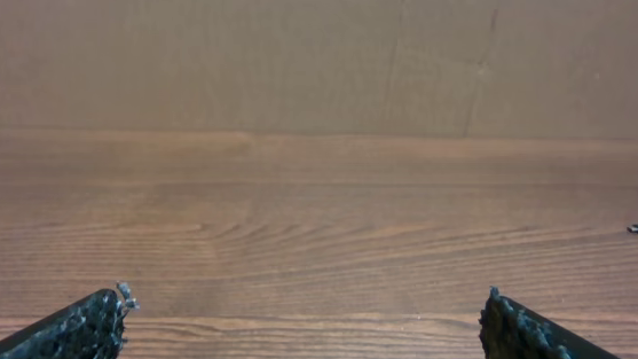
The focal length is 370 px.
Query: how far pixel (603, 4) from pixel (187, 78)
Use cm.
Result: about 63.9 cm
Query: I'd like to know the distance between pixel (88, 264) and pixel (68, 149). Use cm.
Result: about 27.6 cm
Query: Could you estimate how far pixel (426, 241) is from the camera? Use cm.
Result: about 39.3 cm
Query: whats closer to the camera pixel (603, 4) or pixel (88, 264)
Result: pixel (88, 264)
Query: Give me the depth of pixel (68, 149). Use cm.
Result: about 52.9 cm
